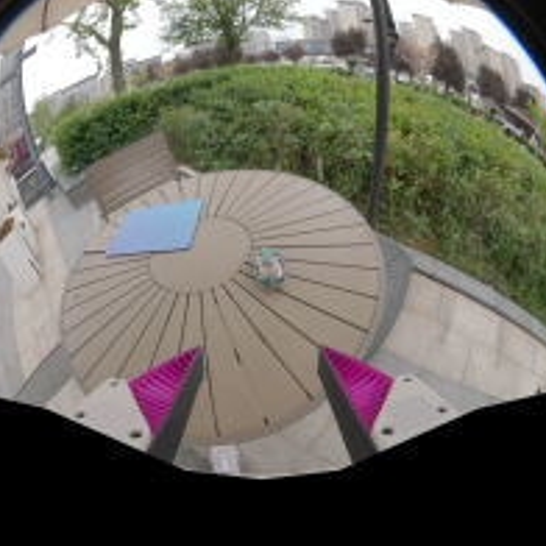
How far away from the viewer does the mouse at <266, 266> sit? Reply in plain English.
Answer: Its depth is about 43.0 cm.
Need the farther of pixel <73, 146> and the wooden chair at <132, 168> from the camera. Reply in plain English.
Answer: Pixel <73, 146>.
Pixel <76, 154> closer than pixel <73, 349>? Reply YES or NO.
Answer: NO
distance from camera to the round slatted wooden table at <146, 324>? Reply in plain English.
Answer: Around 39.9 cm.
What is the Euclidean distance between the mouse at <266, 266> and the wooden chair at <132, 168>? Reply in plain English.
Answer: Roughly 104.4 cm.
Quick one: depth of pixel <380, 257>? Reply in plain English.
Answer: Maybe 47.5 cm.
Estimate depth: pixel <98, 282>. Reply in plain English.
Answer: I'd estimate 46.9 cm.
